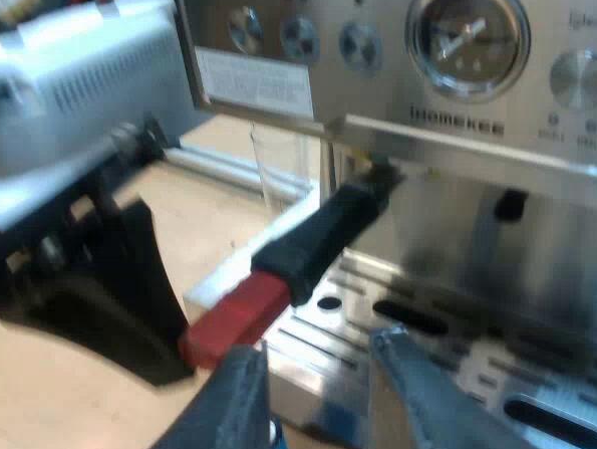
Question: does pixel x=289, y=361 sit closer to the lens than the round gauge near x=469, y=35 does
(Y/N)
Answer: N

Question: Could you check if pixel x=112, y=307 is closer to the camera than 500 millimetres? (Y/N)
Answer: Y

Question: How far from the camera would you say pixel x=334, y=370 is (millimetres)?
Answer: ~395 millimetres

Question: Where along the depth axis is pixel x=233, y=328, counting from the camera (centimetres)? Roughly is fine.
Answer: ~25 centimetres

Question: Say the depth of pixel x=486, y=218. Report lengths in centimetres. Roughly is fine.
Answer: ~40 centimetres

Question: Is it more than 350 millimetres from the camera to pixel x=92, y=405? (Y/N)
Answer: Y

